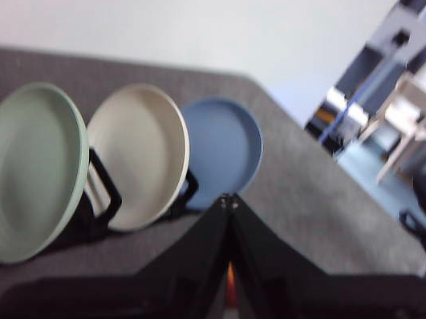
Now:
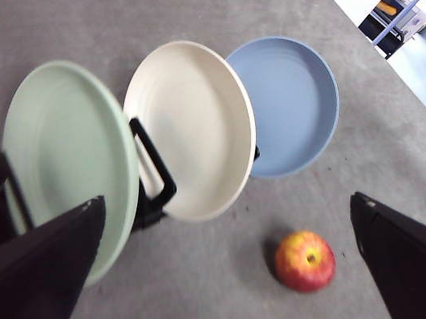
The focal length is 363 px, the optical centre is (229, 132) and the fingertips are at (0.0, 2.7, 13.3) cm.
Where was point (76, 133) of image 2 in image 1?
[40, 144]
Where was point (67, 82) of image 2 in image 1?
[38, 103]
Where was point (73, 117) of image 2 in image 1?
[38, 132]
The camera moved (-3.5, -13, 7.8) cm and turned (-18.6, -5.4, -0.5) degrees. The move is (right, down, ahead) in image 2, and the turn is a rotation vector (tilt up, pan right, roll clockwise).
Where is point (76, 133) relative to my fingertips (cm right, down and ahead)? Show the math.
In image 1: (40, 144)
Lens distortion: small
Corrected for the turn = (40, 144) rotated by (18.6, 5.4, 0.5) degrees = (75, 24)
Parallax in y = 24 - 133 = -109 px
Pixels from centre = 24 - 132 = -108 px
Depth = (focal length · move down - pixels from centre · move ahead) / parallax = (363 · (-13) - (-108) · 7.8) / (-109) = (-4719 - (-842.4)) / (-109) = -3876.6 / (-109) = 35.6 cm
Right of the camera ≈ -14.8 cm
Down from the camera ≈ 0.1 cm
From the fingertips = (right, down, depth) - fingertips = (-14.8, 0.1, 35.6) - (0.0, 2.7, 13.3) = (-14.8, -2.6, 22.3) cm
Would closing now pinch that exact spot? no
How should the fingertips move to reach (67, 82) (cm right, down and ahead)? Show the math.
In image 1: (38, 103)
Lens distortion: small
Corrected for the turn = (38, 103) rotated by (18.6, 5.4, 0.5) degrees = (67, -21)
Parallax in y = -21 - 82 = -103 px
Pixels from centre = -21 - 132 = -153 px
Depth = (focal length · move down - pixels from centre · move ahead) / parallax = (363 · (-13) - (-153) · 7.8) / (-103) = (-4719 - (-1193.4)) / (-103) = -3525.6 / (-103) = 34.2 cm
Right of the camera ≈ -15.1 cm
Down from the camera ≈ -4.7 cm
From the fingertips = (right, down, depth) - fingertips = (-15.1, -4.7, 34.2) - (0.0, 2.7, 13.3) = (-15.1, -7.4, 20.9) cm
Would closing now pinch that exact spot? no
